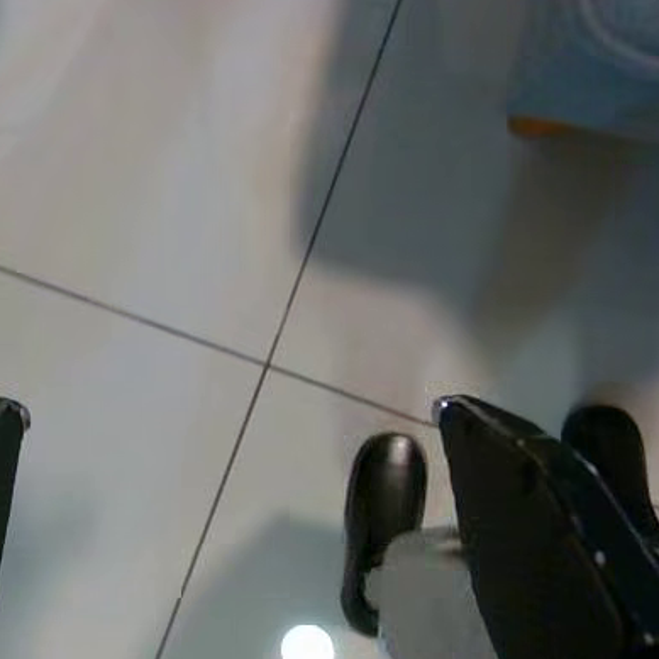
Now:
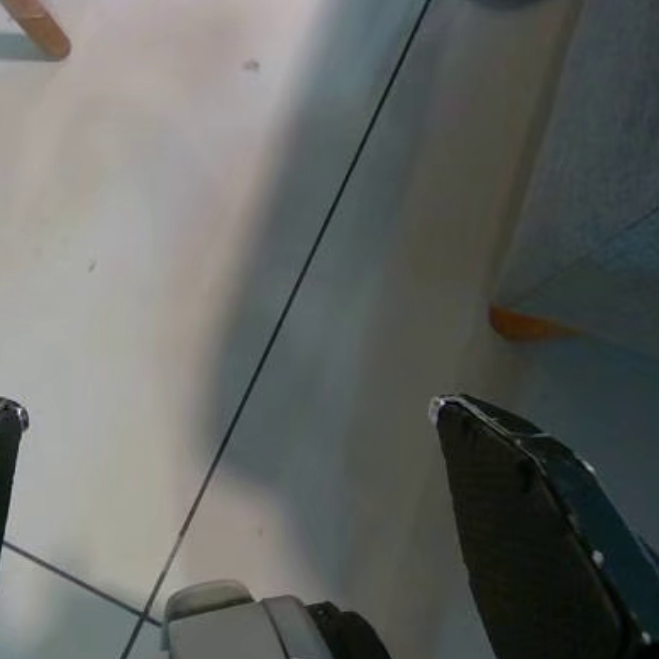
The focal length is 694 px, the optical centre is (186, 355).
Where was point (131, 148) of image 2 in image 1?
[218, 23]
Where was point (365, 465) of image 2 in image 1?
[417, 246]
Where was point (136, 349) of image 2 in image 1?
[242, 182]
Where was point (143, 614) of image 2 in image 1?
[266, 363]
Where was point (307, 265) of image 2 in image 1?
[365, 100]
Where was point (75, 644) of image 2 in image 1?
[225, 389]
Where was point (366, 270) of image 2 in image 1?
[411, 98]
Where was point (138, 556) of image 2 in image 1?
[261, 327]
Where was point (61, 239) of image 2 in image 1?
[175, 105]
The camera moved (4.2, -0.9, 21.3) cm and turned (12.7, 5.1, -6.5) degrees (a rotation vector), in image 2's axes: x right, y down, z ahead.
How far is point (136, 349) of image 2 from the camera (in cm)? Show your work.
In image 1: (242, 182)
Lens distortion: small
With the camera's turn undone = (242, 182) rotated by (-12.7, -5.1, 6.5) degrees = (189, 343)
Shift in x = 189 - 136 = 53 px
Pixels from centre = 189 - 186 = 3 px
Depth = (focal length * move right - pixels from centre * move ahead) / shift = (694 * 4.2 - 3 * 21.3) / 53 = (2914.8 - 63.9) / 53 = 2850.9 / 53 = 53.8 cm
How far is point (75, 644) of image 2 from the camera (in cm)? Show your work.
In image 1: (225, 389)
Lens distortion: small
With the camera's turn undone = (225, 389) rotated by (-12.7, -5.1, 6.5) degrees = (150, 548)
Shift in y = 548 - 644 = -96 px
Pixels from centre = 548 - 355 = 193 px
Depth = (focal length * move down - pixels from centre * move ahead) / shift = (694 * (-0.9) - 193 * 21.3) / (-96) = (-624.6 - 4110.9) / (-96) = -4735.5 / (-96) = 49.3 cm
